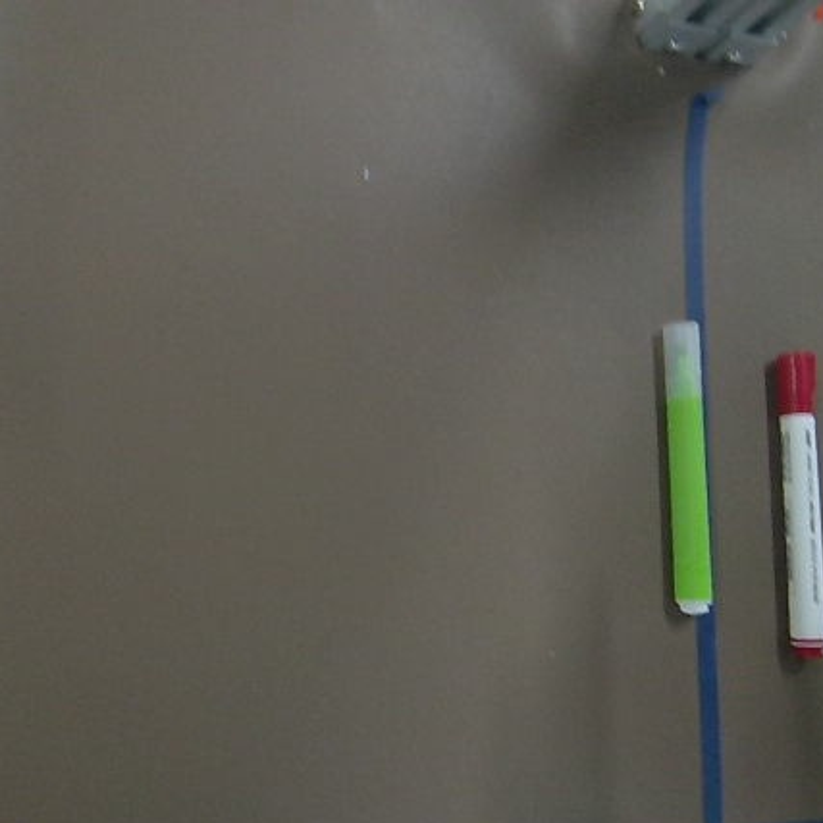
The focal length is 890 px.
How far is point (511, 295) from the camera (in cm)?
39.7
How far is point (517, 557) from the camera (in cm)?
38.3
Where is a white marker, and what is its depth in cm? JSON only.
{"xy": [795, 367], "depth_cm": 42.0}
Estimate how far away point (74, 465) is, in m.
0.337
